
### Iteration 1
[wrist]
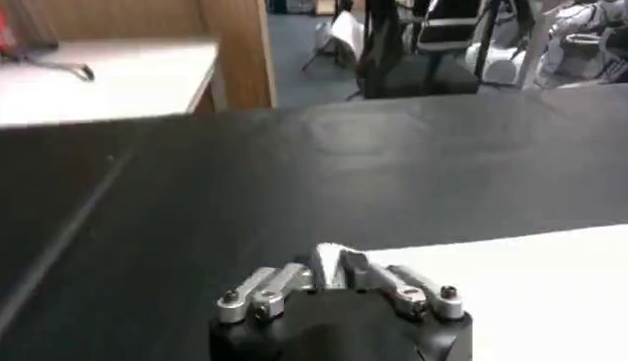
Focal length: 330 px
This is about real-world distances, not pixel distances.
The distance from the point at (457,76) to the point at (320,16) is 4.56 m.
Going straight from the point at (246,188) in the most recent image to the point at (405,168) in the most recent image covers 0.17 m.
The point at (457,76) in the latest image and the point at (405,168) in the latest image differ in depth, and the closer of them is the point at (405,168) in the latest image.

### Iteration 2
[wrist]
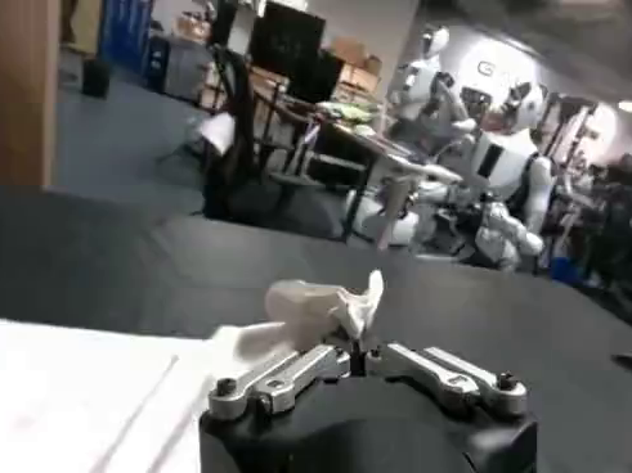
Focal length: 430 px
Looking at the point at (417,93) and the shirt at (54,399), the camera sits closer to the shirt at (54,399).
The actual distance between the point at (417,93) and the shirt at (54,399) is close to 3.00 m.
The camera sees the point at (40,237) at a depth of 0.43 m.
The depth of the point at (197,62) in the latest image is 5.69 m.
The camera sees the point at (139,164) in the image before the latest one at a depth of 0.38 m.

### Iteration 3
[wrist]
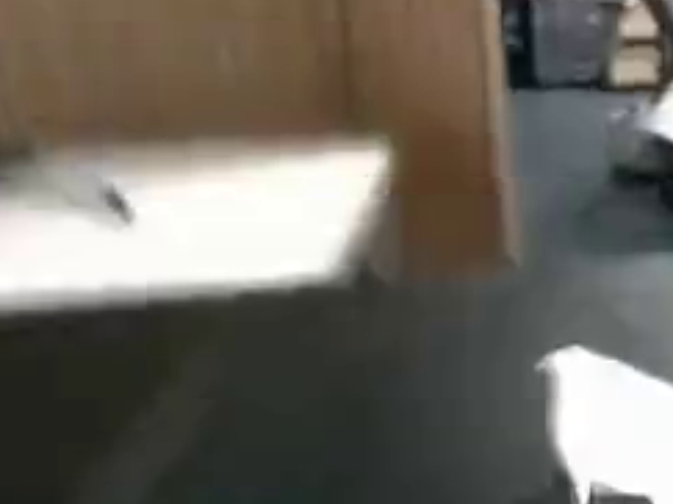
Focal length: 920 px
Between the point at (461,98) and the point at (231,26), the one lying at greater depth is the point at (231,26).
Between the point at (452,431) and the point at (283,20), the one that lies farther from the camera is the point at (283,20).
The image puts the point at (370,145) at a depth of 1.09 m.
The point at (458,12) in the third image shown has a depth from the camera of 1.02 m.
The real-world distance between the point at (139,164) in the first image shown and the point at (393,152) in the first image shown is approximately 0.29 m.
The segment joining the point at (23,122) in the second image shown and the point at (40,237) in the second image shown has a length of 0.67 m.
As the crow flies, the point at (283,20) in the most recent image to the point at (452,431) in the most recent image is 1.06 m.
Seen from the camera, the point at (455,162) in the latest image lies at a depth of 1.12 m.
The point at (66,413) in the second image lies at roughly 0.26 m from the camera.
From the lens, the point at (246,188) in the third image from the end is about 0.34 m away.
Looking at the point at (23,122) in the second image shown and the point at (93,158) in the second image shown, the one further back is the point at (93,158) in the second image shown.
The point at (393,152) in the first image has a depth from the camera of 0.38 m.
